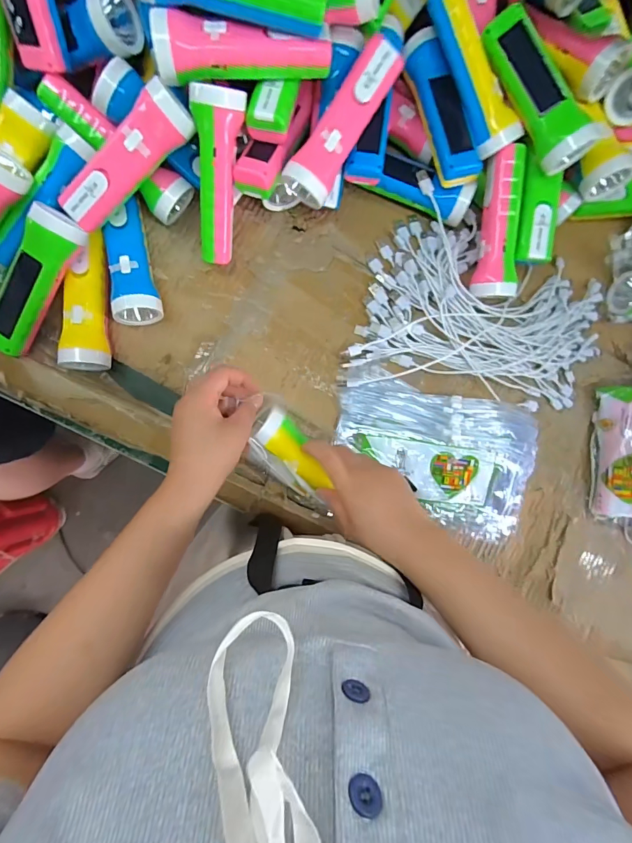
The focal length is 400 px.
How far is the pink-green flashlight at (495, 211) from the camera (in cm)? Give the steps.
Edge pixels: (503, 148), (493, 299)
Physical size ≈ 17.5 cm
Size in pixels = √((503 − 493)² + (299 − 148)²) = 151 px
Depth = focal length × physical size / size in pixels = 400 × 17.5 / 151 = 46.4 cm
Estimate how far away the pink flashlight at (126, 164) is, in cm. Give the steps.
Edge pixels: (178, 99), (65, 213)
Physical size ≈ 16.1 cm
Size in pixels = √((178 − 65)² + (213 − 99)²) = 161 px
Depth = focal length × physical size / size in pixels = 400 × 16.1 / 161 = 40.0 cm
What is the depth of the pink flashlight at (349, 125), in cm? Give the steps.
Edge pixels: (400, 30), (296, 197)
Physical size ≈ 20.5 cm
Size in pixels = √((400 − 296)² + (197 − 30)²) = 197 px
Depth = focal length × physical size / size in pixels = 400 × 20.5 / 197 = 41.6 cm
